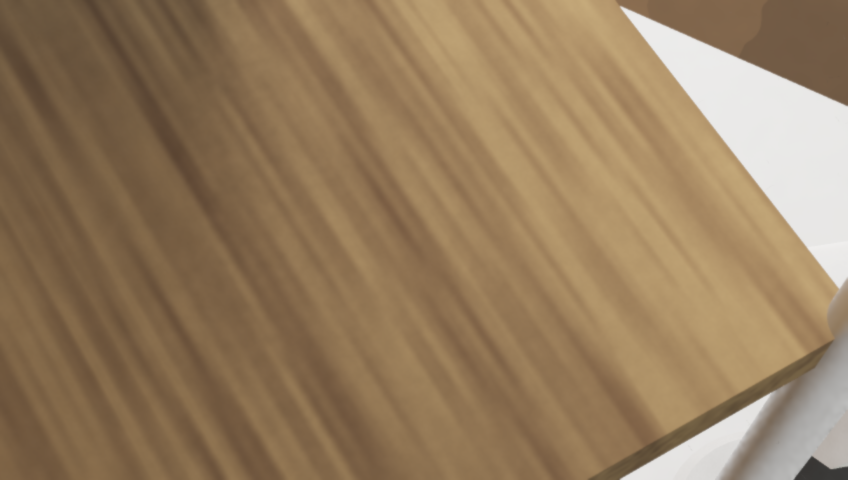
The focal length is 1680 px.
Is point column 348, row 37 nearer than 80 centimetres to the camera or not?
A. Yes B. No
A.
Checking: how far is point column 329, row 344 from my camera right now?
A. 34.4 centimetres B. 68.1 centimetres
A.
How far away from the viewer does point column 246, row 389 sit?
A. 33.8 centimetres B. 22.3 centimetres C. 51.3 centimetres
A.
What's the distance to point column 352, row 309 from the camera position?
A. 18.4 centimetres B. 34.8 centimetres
B.
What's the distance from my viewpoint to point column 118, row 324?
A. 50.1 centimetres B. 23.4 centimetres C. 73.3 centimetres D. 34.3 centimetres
D.
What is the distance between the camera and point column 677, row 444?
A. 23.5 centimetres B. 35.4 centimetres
B.
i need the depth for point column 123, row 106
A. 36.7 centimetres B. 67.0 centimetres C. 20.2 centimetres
A.
